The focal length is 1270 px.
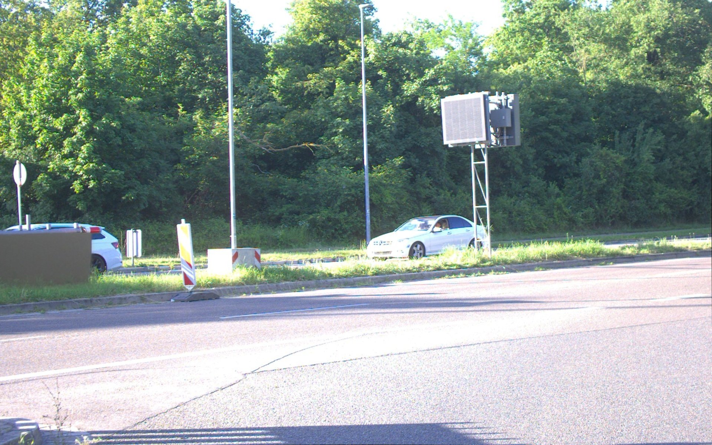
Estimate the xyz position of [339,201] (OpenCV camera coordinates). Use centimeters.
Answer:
(-62, -69, 5468)

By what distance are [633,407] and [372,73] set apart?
52847mm

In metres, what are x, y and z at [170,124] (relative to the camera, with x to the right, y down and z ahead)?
(-7.62, -3.86, 52.75)

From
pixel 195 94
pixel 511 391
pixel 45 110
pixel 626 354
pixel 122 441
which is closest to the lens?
pixel 122 441

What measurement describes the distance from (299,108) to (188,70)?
5794 millimetres

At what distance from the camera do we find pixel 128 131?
4929cm

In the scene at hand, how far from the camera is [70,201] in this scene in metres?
50.1

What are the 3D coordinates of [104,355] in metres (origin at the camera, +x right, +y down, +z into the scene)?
(-2.61, 1.43, 13.29)

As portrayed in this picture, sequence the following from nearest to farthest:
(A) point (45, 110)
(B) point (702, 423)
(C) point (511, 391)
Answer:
(B) point (702, 423) < (C) point (511, 391) < (A) point (45, 110)

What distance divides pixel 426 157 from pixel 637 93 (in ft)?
60.4

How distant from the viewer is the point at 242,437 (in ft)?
27.3

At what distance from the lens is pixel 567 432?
27.7 ft

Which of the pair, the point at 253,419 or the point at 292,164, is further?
the point at 292,164

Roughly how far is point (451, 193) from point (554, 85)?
1286 centimetres

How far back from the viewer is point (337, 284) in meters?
24.1

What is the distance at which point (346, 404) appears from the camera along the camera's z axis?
971cm

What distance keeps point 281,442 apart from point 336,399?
177 centimetres

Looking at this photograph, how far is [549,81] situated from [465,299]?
49.3m

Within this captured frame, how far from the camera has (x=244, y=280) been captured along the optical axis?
22808 millimetres

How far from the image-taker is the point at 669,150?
230ft

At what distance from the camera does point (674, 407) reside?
955 centimetres

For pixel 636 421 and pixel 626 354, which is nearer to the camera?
pixel 636 421

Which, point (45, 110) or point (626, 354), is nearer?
point (626, 354)
